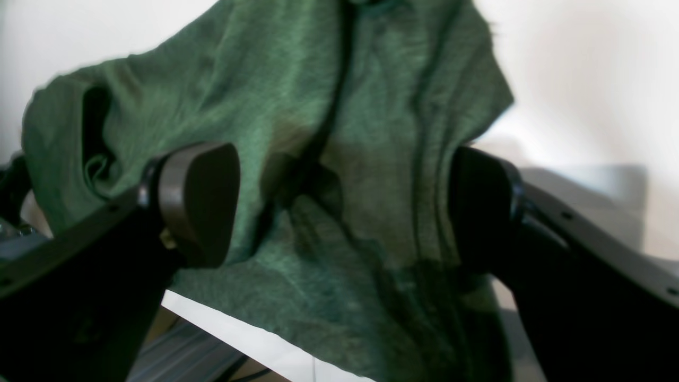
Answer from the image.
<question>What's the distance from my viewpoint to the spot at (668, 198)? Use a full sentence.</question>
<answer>In this image, the depth of the spot at (668, 198) is roughly 8.7 centimeters.</answer>
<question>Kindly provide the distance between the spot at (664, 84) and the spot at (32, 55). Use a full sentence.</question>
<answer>The segment joining the spot at (664, 84) and the spot at (32, 55) has a length of 42.9 centimeters.</answer>
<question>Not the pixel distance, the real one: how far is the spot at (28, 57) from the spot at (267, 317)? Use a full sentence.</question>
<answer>The 3D distance between the spot at (28, 57) and the spot at (267, 317) comes to 34.2 centimeters.</answer>
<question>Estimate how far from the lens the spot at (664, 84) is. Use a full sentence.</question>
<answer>The z-distance from the camera to the spot at (664, 84) is 8.1 centimeters.</answer>
